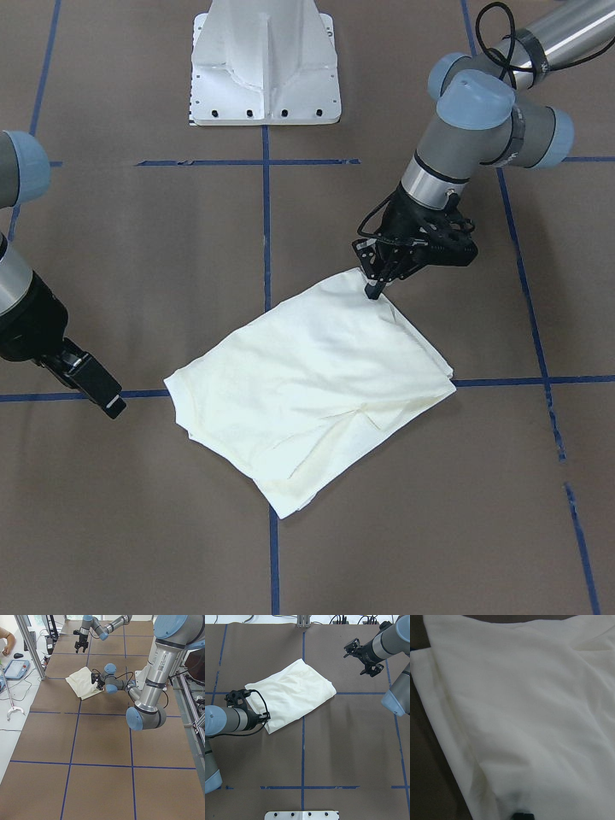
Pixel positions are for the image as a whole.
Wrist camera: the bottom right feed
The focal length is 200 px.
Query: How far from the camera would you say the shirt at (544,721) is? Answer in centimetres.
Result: Maybe 21.0 centimetres.
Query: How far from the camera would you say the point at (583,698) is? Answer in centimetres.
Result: Maybe 24.2 centimetres.
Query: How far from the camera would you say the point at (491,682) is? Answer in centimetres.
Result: Maybe 19.3 centimetres.
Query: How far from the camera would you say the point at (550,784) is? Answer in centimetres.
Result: Maybe 17.1 centimetres.
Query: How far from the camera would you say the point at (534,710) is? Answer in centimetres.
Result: Maybe 20.7 centimetres.
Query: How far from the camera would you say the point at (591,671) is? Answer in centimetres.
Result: Maybe 25.6 centimetres.
